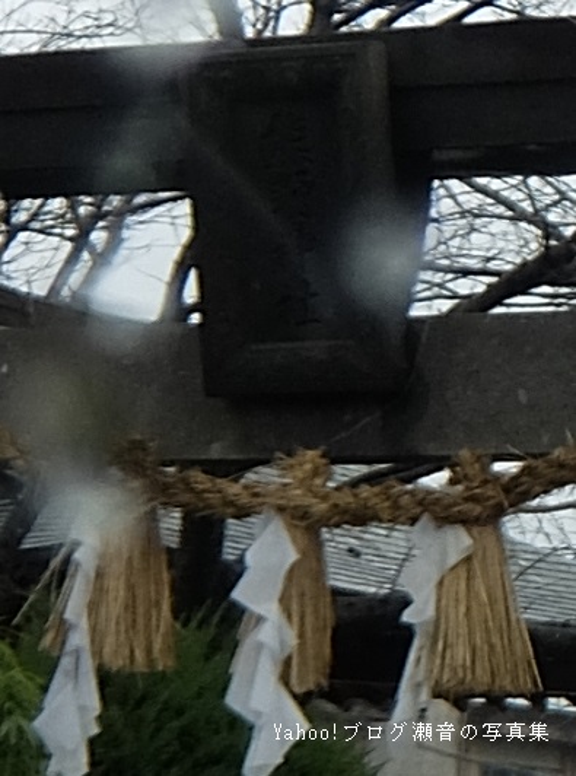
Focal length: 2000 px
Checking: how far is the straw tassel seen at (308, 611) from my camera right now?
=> 362 cm.
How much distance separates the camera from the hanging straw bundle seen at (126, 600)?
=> 371 cm.
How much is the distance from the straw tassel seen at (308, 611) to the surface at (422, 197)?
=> 78 cm.
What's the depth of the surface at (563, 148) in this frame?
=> 353 cm.
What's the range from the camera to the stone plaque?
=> 353 cm.
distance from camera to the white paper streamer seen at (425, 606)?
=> 358 cm.
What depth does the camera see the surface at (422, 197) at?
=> 365 cm.
